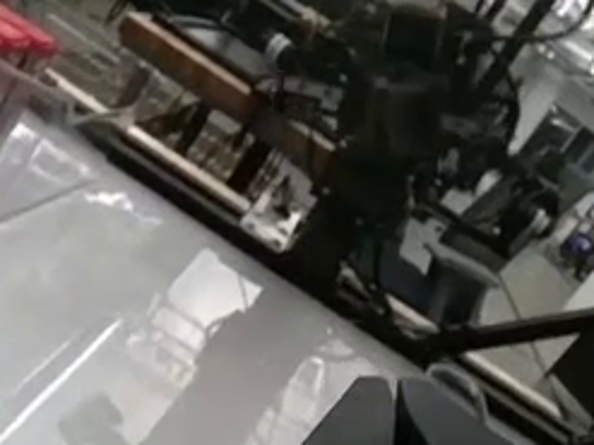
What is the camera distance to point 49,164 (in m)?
0.657

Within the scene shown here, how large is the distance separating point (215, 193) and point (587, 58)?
4.284 metres

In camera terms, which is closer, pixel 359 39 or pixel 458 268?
pixel 359 39

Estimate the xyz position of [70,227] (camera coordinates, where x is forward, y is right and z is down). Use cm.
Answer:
(58.0, -16.5, 0.4)

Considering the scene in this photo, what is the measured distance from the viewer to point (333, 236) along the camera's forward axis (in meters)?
0.749

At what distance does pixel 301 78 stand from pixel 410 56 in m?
0.086

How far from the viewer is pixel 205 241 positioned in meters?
0.717

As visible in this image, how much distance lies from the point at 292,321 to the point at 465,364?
22.8 cm

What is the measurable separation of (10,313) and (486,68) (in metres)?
0.429

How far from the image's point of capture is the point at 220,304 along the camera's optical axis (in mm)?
609

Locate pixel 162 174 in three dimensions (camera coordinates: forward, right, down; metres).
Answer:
(0.775, -0.131, -0.046)

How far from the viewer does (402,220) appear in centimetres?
72.4

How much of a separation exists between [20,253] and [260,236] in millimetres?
295

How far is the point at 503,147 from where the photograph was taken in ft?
1.943

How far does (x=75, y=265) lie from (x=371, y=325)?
0.323 metres

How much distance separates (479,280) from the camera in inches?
79.60

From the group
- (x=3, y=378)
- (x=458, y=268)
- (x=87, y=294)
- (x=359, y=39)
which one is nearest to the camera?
(x=3, y=378)

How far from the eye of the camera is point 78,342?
44.7 cm

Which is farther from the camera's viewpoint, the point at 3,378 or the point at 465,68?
the point at 465,68

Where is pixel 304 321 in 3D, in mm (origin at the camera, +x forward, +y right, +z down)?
(681, 7, 87)

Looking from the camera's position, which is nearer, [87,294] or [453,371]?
[87,294]

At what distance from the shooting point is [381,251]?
0.784m

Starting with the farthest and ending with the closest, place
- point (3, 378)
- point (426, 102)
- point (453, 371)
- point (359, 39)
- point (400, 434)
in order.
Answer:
point (453, 371) > point (359, 39) > point (426, 102) > point (3, 378) > point (400, 434)
